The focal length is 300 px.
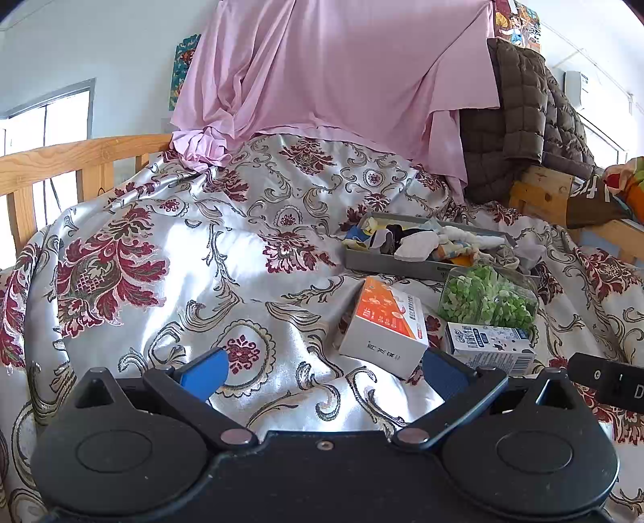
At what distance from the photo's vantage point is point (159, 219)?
1.039ft

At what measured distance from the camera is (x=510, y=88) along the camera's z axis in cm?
69.3

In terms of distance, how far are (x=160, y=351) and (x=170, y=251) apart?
114 mm

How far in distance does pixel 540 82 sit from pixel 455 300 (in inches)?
34.81

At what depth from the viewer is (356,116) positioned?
3.485ft

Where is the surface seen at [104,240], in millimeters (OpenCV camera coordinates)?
(-247, -42, 268)

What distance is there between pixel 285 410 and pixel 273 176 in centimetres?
62.0

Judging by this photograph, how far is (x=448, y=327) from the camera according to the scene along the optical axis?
329 millimetres

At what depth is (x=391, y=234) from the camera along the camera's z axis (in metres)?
0.498

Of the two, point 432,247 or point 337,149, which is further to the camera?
point 337,149

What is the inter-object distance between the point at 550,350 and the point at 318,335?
0.304m

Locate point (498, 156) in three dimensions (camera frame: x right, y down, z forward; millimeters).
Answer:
(551, -387, 790)

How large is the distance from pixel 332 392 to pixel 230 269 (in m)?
0.222

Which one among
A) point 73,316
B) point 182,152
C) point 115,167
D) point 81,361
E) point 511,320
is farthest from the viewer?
point 182,152

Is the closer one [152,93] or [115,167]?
[115,167]

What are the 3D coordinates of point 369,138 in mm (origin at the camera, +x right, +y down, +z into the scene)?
(171, -547, 1088)

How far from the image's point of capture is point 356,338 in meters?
0.275

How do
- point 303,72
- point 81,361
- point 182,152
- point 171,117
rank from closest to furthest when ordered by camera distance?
point 81,361, point 182,152, point 303,72, point 171,117

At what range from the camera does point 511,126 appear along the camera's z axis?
2.352ft

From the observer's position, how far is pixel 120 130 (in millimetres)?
1050

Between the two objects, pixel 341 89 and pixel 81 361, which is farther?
pixel 341 89

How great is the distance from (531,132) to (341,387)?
0.897 meters

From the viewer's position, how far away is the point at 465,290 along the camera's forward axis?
37.5 centimetres
